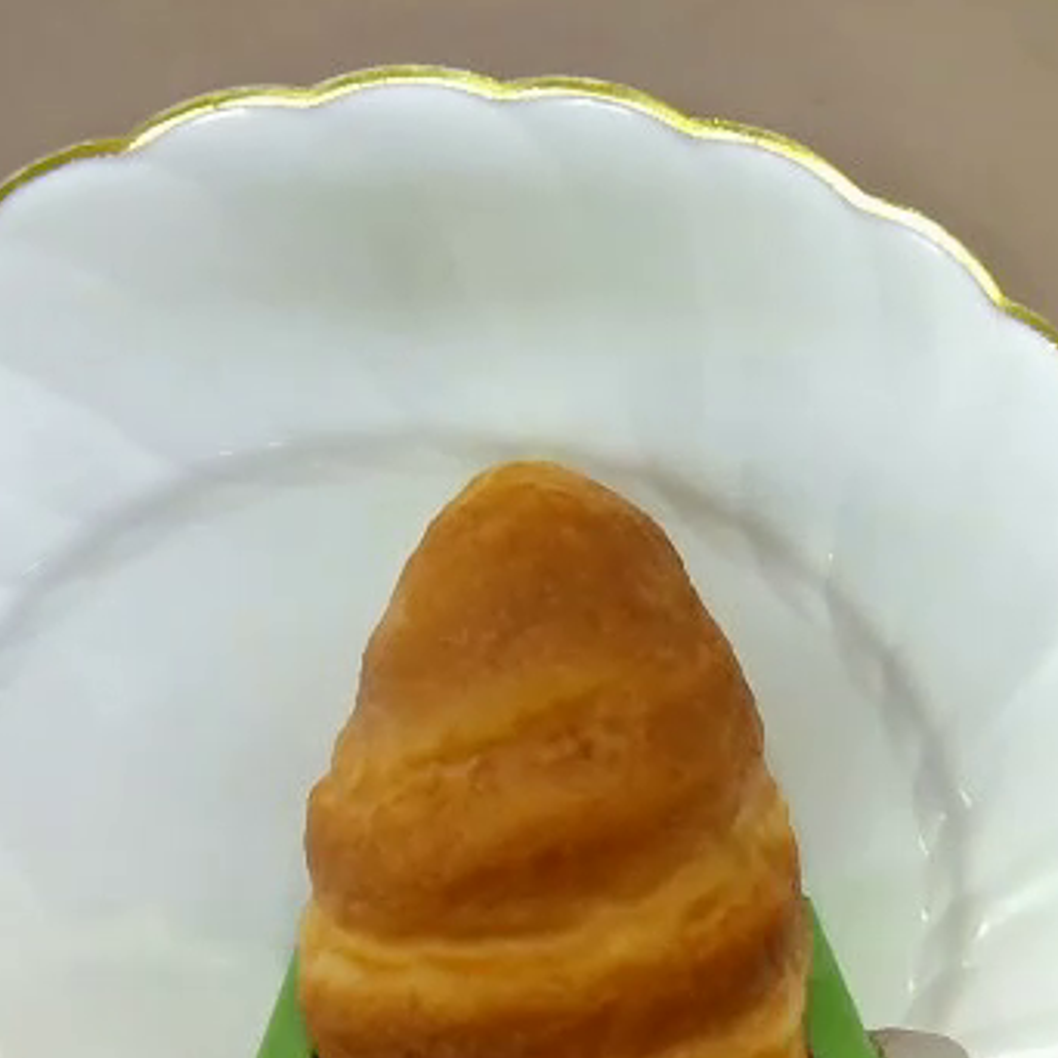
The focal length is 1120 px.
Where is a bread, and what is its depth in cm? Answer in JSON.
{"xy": [561, 938], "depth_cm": 9.9}
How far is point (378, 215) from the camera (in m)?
0.11
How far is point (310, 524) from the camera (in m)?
0.12
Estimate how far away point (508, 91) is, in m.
0.10
